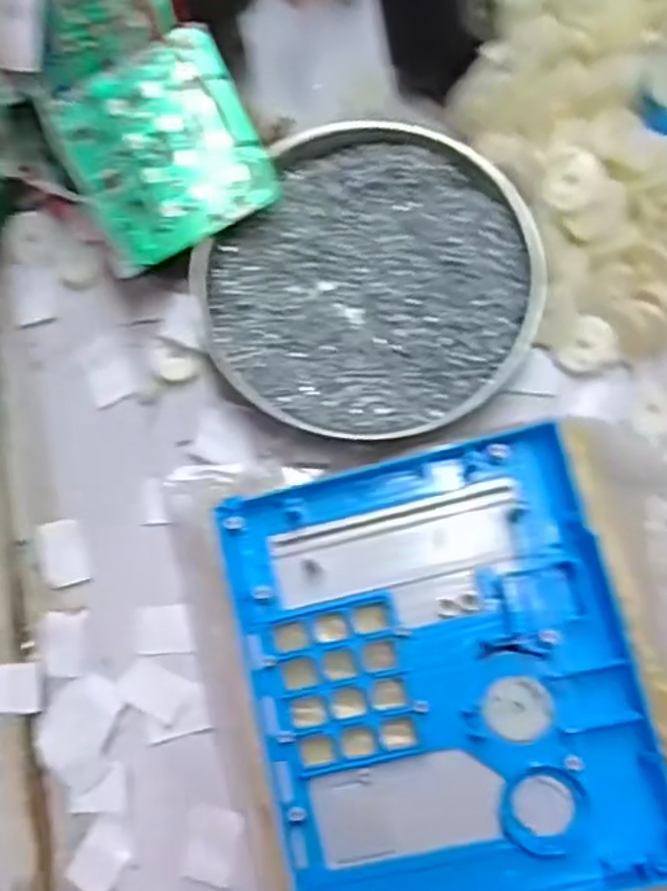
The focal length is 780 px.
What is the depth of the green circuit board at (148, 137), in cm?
31.5
